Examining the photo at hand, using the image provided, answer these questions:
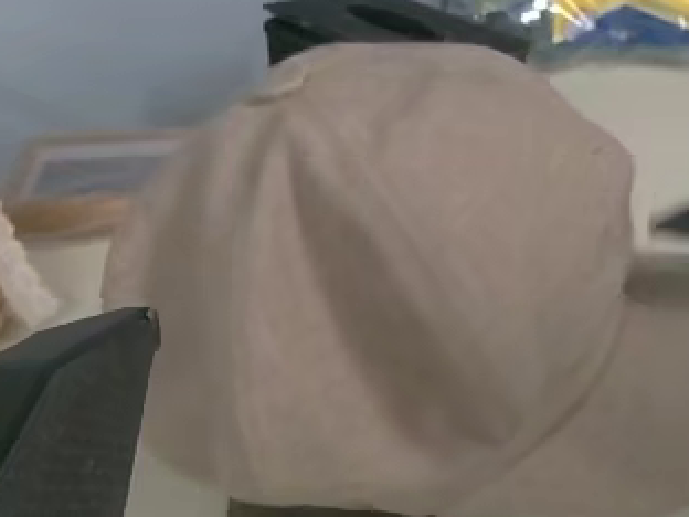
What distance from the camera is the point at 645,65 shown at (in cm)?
84.4

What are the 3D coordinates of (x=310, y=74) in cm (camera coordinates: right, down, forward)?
(-1.2, -6.3, 30.1)

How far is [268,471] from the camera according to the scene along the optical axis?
261 millimetres

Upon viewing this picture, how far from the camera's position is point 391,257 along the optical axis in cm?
25.3

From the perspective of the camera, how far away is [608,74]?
829mm

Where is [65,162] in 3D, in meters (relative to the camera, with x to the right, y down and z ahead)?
(-0.220, -0.076, 0.695)

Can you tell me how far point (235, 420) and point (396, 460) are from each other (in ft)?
0.167

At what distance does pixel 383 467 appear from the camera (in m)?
0.266

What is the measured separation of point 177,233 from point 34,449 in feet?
0.736

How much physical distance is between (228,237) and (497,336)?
88 mm

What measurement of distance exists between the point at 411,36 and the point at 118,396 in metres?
0.685

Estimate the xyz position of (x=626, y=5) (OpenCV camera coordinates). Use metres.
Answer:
(0.269, -0.241, 0.821)

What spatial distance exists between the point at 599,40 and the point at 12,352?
0.820 m

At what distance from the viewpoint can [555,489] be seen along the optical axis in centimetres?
28.6

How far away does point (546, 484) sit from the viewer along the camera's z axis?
0.938ft

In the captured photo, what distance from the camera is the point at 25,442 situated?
0.069 meters

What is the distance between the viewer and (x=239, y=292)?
26.5cm

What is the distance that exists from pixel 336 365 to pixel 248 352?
0.089ft
